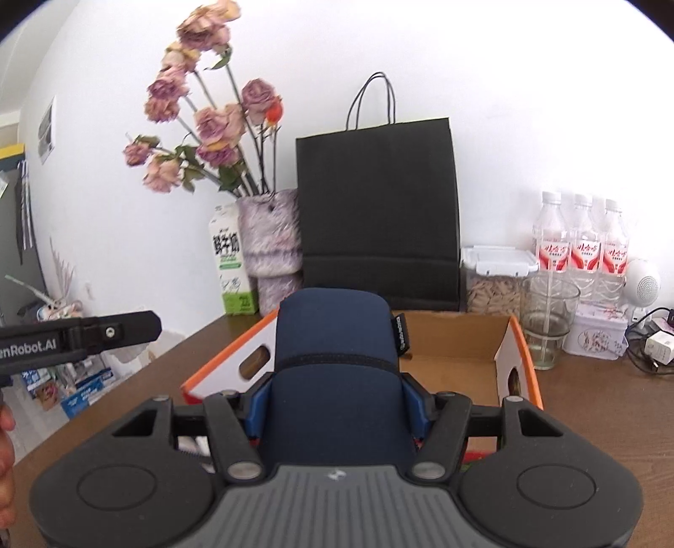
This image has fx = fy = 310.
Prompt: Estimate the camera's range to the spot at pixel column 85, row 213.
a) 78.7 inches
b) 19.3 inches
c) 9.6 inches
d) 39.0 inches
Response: d) 39.0 inches

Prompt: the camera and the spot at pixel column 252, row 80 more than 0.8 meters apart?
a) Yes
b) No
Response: b) No

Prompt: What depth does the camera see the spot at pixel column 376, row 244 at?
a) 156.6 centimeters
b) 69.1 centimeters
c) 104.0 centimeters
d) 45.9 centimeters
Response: d) 45.9 centimeters

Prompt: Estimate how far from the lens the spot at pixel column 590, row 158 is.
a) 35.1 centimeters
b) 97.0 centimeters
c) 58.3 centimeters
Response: a) 35.1 centimeters

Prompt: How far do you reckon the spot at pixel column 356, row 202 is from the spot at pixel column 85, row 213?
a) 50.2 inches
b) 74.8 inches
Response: a) 50.2 inches

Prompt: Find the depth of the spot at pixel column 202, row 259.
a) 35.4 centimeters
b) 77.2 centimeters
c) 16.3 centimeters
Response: b) 77.2 centimeters

